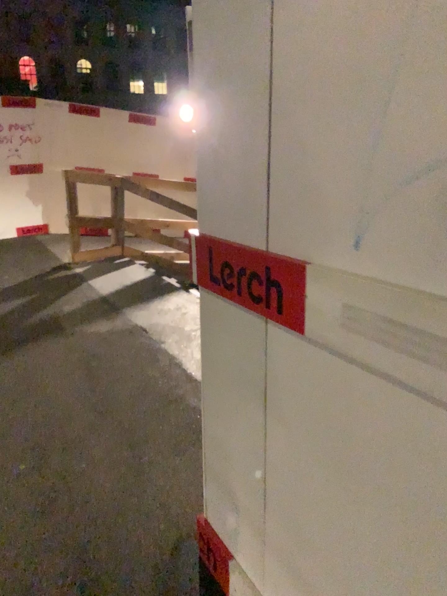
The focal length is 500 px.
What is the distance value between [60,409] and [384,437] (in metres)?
2.19

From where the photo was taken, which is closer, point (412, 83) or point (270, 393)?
point (412, 83)

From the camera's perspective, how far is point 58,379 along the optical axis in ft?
9.92

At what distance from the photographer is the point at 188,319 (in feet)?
13.2

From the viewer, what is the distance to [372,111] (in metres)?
0.78

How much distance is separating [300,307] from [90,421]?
6.08 feet

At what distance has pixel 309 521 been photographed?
110cm

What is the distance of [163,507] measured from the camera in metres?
1.93

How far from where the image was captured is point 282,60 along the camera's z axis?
96 cm

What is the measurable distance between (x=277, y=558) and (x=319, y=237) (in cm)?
84

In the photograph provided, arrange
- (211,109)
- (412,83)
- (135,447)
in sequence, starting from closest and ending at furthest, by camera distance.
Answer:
(412,83) < (211,109) < (135,447)

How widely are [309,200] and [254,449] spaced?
679 mm

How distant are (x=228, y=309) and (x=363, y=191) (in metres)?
0.55

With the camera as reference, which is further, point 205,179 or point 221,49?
point 205,179

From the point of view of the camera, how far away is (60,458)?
2271 millimetres

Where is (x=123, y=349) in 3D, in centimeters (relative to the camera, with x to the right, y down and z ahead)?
(-68, 40, 345)

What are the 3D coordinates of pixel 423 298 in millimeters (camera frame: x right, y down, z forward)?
(292, 10, 725)

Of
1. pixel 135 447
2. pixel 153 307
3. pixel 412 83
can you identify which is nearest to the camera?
pixel 412 83

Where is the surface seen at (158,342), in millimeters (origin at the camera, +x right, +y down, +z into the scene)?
(-458, 362, 3557)

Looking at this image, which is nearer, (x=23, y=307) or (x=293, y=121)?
(x=293, y=121)

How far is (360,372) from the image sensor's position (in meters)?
0.83

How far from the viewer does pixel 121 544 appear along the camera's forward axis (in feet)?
5.77

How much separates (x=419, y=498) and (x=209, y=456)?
34.8 inches
